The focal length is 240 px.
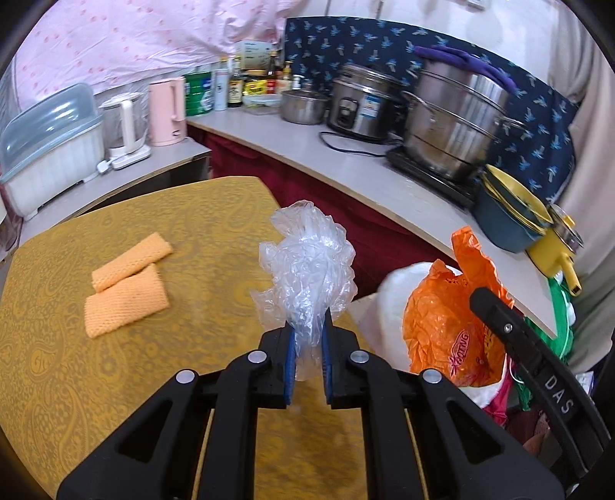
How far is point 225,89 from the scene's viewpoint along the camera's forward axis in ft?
2.546

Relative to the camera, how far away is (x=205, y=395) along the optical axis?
62mm

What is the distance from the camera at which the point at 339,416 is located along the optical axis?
202 mm

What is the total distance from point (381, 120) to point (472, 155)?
341mm

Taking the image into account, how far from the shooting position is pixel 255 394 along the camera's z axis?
0.206 ft

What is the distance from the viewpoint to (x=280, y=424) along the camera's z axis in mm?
188

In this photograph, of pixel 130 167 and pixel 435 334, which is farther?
pixel 130 167

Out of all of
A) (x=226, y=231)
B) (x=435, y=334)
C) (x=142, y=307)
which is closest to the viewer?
(x=435, y=334)

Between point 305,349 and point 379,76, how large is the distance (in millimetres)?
798

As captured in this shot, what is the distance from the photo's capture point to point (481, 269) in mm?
137

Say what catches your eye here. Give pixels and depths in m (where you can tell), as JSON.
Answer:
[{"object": "pale grey countertop", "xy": [308, 162], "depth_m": 0.537}, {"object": "yellow desk", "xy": [115, 385]}]

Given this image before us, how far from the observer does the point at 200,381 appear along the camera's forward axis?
0.210 feet

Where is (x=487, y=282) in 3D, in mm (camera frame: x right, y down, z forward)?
(127, 24, 131)

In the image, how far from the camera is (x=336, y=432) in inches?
7.44

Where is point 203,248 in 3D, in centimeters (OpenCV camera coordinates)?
(-16.1, -0.2, 33.7)

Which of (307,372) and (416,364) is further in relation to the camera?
(416,364)

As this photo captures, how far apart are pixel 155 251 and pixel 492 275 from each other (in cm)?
38.8

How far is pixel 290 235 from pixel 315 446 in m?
0.210
